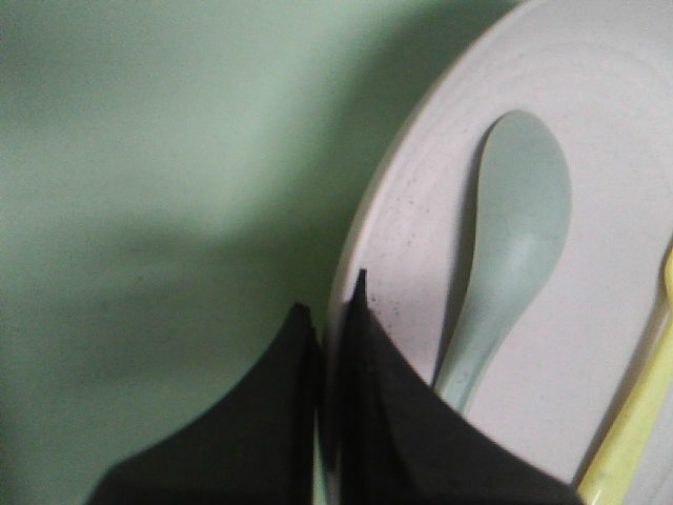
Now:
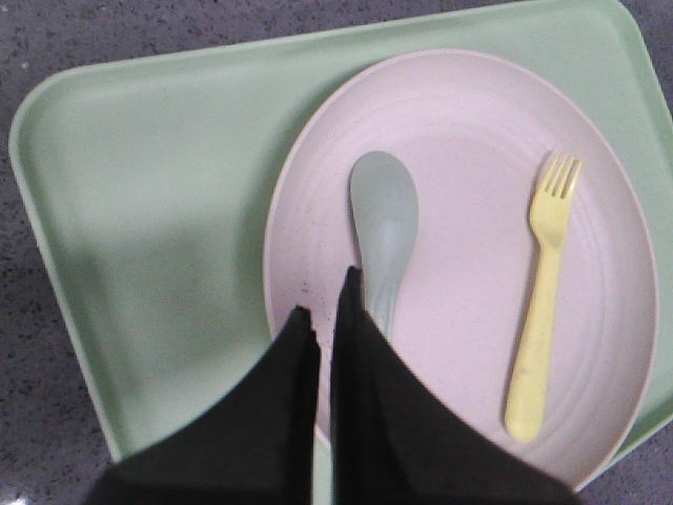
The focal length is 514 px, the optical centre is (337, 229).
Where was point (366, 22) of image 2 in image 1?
out of view
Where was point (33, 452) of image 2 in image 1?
out of view
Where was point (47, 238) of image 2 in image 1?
out of view
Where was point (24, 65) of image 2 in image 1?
out of view
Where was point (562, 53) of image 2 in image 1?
hidden
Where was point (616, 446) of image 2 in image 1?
out of view
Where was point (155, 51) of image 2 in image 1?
out of view
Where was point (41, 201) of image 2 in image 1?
out of view
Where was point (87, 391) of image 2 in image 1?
out of view
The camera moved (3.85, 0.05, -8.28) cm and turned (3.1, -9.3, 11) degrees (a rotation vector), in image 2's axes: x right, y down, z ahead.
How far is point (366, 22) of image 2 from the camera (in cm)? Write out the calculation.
Match in image 1: out of view, so can't triangulate
Estimated depth ~ 27.8 cm
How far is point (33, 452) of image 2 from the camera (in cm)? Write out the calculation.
Match in image 1: out of view, so can't triangulate
Estimated depth ~ 19.2 cm
